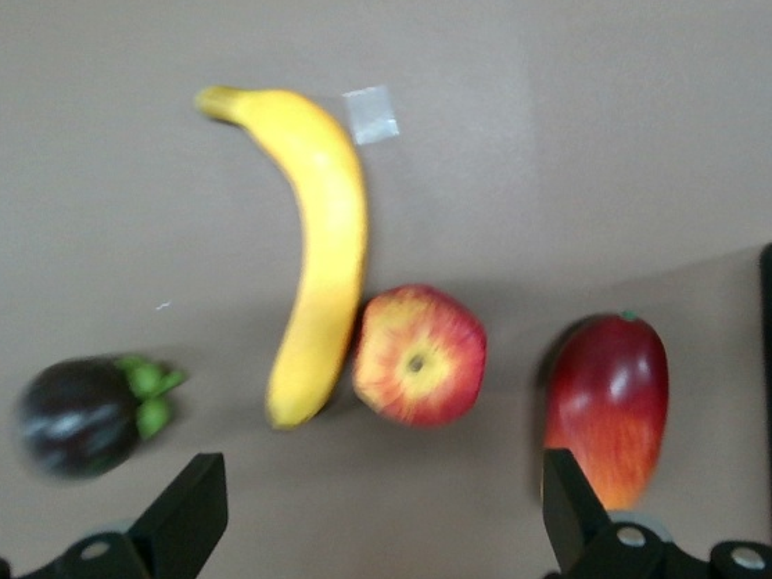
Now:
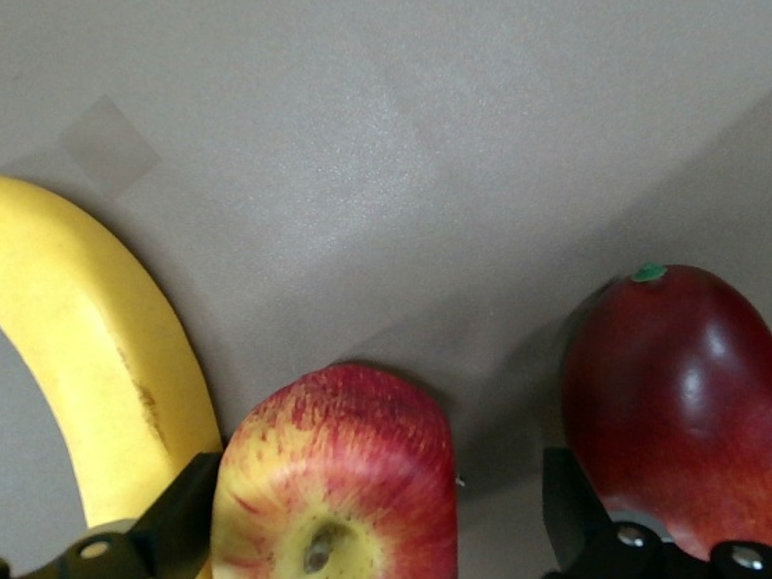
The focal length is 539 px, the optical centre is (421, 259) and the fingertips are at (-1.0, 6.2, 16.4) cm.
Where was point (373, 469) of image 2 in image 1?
[454, 327]
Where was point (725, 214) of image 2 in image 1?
[671, 306]
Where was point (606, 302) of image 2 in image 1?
[600, 320]
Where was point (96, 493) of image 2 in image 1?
[314, 295]
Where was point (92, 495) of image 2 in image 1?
[309, 296]
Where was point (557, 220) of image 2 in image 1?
[588, 270]
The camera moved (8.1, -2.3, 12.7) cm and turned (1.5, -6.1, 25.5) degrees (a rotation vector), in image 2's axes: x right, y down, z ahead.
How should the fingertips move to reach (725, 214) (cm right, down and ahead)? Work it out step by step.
In image 1: (671, 306)
Lens distortion: small, but there's too little parallax to triangulate reliably
Depth ≈ 17.9 cm
Right of the camera = (x - centre x) · depth / focal length = (725 - 421) · 17.9 / 539 = 10.1 cm
Down from the camera = (y - centre y) · depth / focal length = (214 - 259) · 17.9 / 539 = -1.5 cm
Offset = (right, down, depth) - fingertips = (10.1, -1.5, 17.9) - (-1.0, 6.2, 16.4) = (11.1, -7.7, 1.5) cm
Is that point where the fingertips would close? no
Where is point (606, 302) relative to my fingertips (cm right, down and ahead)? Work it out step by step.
In image 1: (600, 320)
Lens distortion: small
Corrected for the turn = (600, 320) rotated by (-1.5, 6.1, -25.5) degrees = (677, 237)
Parallax in x = 677 - 606 = 71 px
Pixels from centre = 677 - 421 = 256 px
Depth = (focal length · move right - pixels from centre · move ahead) / parallax = (539 · 8.1 - 256 · 12.7) / 71 = (4365.9 - 3251.2) / 71 = 1114.7 / 71 = 15.7 cm
Right of the camera = (x - centre x) · depth / focal length = (606 - 421) · 15.7 / 539 = 5.4 cm
Down from the camera = (y - centre y) · depth / focal length = (302 - 259) · 15.7 / 539 = 1.3 cm
Offset = (right, down, depth) - fingertips = (5.4, 1.3, 15.7) - (-1.0, 6.2, 16.4) = (6.4, -4.9, -0.7) cm
Is that point where the fingertips would close? no
